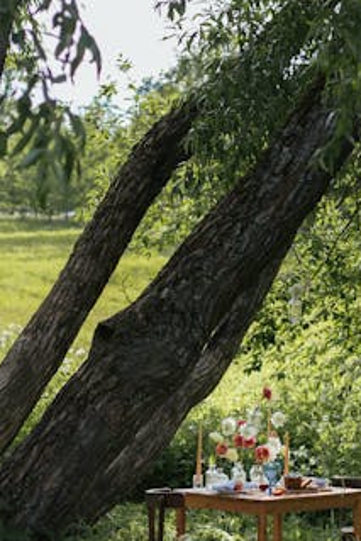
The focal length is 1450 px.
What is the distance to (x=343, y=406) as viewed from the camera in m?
14.1

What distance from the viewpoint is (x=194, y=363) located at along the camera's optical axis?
7.31 m

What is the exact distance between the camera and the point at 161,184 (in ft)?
28.3

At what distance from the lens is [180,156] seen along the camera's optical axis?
847 centimetres

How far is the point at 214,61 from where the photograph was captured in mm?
7865

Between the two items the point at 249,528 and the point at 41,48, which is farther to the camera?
the point at 249,528

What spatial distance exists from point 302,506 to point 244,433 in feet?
2.18

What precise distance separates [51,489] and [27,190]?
46.5 m

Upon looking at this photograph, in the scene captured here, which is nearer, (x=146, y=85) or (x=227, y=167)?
(x=227, y=167)

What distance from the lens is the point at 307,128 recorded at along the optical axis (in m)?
7.08

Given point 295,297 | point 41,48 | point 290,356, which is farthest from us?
point 290,356

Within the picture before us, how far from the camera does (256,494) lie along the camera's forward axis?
9.24 m

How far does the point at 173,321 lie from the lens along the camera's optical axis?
7267mm

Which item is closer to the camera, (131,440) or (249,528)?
(131,440)

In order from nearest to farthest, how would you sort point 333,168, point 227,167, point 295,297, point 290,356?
point 333,168, point 227,167, point 295,297, point 290,356

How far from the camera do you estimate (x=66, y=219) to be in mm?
52636

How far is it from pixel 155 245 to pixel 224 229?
3.47 m

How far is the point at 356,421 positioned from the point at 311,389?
545 mm

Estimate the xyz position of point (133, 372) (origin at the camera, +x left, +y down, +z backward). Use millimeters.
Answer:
(236, 505, -7273)

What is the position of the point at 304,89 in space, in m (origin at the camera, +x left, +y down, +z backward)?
(-0.62, -0.91, -7.23)

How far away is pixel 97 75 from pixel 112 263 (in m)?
4.96

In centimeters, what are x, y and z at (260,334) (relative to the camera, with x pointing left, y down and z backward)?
(-54, 44, -992)

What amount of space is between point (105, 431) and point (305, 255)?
2802 mm
